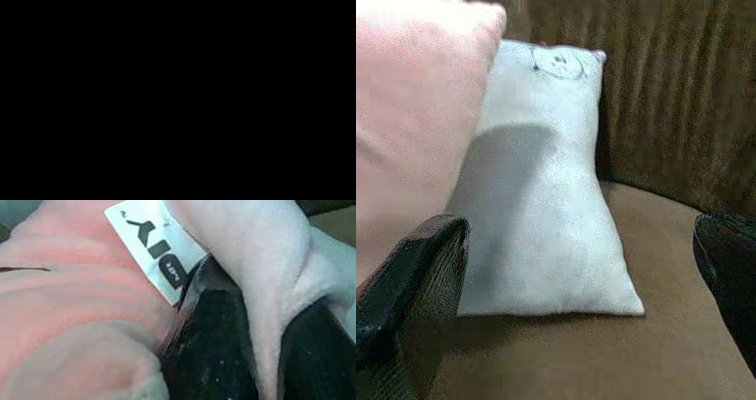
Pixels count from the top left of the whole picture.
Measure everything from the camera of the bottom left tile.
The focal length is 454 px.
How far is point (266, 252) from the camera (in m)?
0.08
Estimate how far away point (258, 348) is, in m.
0.07
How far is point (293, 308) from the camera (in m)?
0.07
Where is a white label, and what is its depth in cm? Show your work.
Position in the image: (152, 244)
Edge pixels: (135, 262), (180, 225)
Apparent span = √((180 - 135)² + (262 - 225)²) = 58 px
True span ≈ 1.4 cm
Distance from the camera = focal length × true span / apparent span = 454 × 1.4 / 58 = 11.0 cm
